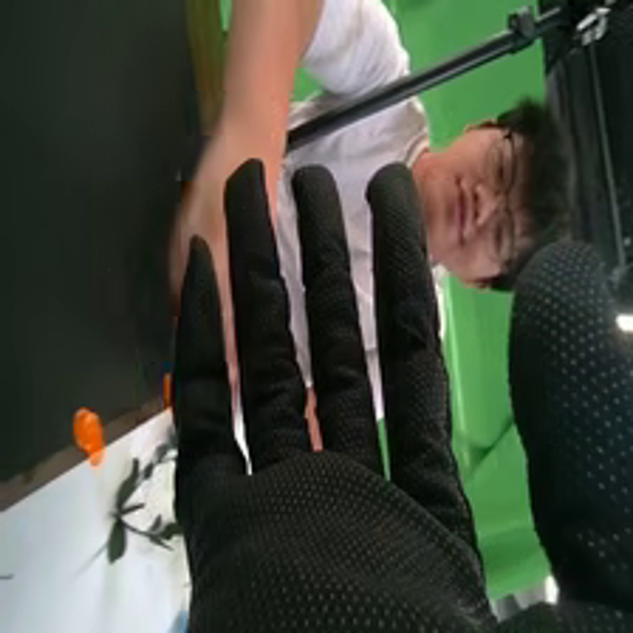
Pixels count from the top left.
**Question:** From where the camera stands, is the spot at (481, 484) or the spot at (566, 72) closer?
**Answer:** the spot at (481, 484)

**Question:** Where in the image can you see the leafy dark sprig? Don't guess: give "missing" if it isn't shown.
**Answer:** (128, 512)

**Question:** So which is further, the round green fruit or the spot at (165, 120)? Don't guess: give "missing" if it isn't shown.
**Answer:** missing

